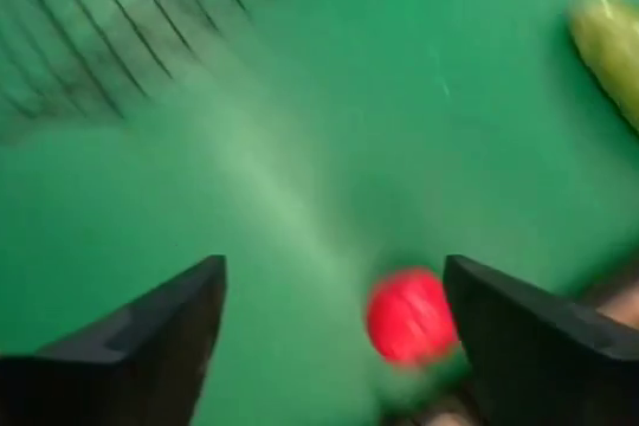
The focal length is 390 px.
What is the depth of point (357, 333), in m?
0.332
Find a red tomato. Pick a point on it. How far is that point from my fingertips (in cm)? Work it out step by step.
Where the fingertips would meet: at (348, 278), depth ≈ 10.9 cm
Red tomato: at (412, 316), depth ≈ 28.0 cm
Ahead = object depth - fingertip depth = 28.0 - 10.9 = 17.1 cm
Right of the fingertips ≈ 6.3 cm
Down from the fingertips ≈ 5.7 cm
Straight-line distance = sqrt(ahead^2 + right^2 + down^2) = sqrt(17.1^2 + 6.3^2 + 5.7^2) = 19.1 cm
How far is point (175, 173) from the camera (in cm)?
32.5
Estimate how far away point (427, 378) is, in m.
0.332
